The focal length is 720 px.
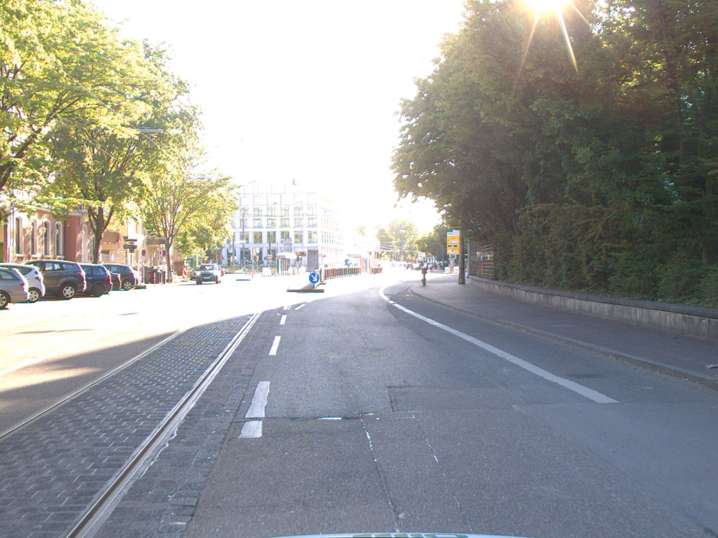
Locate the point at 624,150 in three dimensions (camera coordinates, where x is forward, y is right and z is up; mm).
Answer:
(16021, 5918, 2509)

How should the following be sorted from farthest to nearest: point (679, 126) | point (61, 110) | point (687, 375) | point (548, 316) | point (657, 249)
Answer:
point (61, 110) → point (548, 316) → point (657, 249) → point (679, 126) → point (687, 375)

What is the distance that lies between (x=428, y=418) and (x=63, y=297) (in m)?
29.6

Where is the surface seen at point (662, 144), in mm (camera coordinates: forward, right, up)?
(15082, 6370, 2502)

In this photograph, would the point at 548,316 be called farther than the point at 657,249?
Yes

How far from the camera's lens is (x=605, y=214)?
66.3 feet

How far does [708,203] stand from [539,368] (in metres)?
6.08

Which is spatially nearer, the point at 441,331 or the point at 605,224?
the point at 441,331

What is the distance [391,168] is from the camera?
109 feet

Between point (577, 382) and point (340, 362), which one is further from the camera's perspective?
point (340, 362)

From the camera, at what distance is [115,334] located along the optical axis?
55.1 feet

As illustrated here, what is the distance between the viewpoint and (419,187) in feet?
126

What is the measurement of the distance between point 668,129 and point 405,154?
1933cm

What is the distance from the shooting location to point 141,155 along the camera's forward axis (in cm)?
4057

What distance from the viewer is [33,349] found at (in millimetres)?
13940

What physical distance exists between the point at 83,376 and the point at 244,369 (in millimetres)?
2244

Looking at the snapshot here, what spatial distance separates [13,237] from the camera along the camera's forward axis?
137 ft

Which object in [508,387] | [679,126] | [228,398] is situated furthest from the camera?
[679,126]

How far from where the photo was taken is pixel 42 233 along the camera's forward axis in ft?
152

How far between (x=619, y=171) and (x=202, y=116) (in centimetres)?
3373

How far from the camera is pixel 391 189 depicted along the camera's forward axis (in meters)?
38.2

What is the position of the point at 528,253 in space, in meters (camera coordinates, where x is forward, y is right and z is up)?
(31.19, 7.32, 0.63)

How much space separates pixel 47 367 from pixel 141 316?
11265 mm
